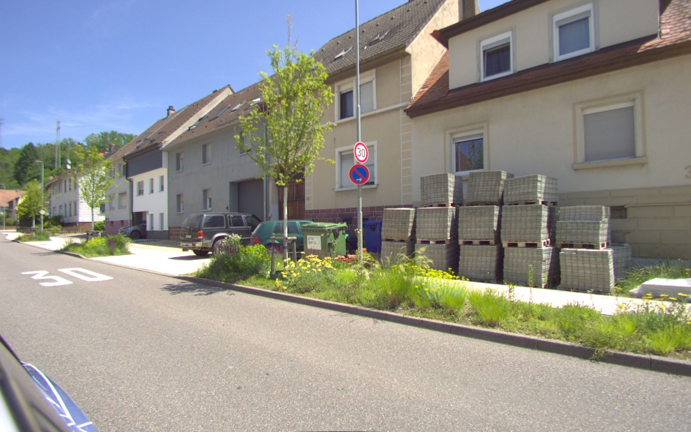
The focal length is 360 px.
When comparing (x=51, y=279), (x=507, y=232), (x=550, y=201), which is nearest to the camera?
(x=507, y=232)

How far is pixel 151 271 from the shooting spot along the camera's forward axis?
36.6ft

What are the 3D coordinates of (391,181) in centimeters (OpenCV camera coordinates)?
(192, -120, 1342)

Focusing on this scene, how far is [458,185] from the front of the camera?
32.9ft

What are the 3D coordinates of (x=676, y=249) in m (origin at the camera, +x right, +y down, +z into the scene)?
(7.71, 0.78, 8.22)

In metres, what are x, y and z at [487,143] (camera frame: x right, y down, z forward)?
(4.55, -2.14, 11.11)

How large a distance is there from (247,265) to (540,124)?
883cm

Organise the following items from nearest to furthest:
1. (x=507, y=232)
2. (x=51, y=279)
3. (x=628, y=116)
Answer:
(x=507, y=232), (x=628, y=116), (x=51, y=279)

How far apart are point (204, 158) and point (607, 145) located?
2069 cm

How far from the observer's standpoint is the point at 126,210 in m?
31.7

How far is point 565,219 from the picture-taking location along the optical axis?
28.1 ft

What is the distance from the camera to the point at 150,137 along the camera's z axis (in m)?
33.2

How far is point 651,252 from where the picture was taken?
8.52 m

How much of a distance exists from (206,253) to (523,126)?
12811 millimetres

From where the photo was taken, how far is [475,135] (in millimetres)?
11518

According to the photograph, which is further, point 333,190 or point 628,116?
point 333,190

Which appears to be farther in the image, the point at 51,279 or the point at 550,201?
the point at 51,279

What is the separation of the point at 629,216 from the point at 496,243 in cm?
341

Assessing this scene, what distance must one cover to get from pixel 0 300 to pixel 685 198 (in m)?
14.8

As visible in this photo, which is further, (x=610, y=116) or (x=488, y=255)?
(x=610, y=116)

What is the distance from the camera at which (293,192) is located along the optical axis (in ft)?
58.5

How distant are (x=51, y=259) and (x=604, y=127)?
2112cm

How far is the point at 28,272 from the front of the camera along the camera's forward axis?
37.9ft
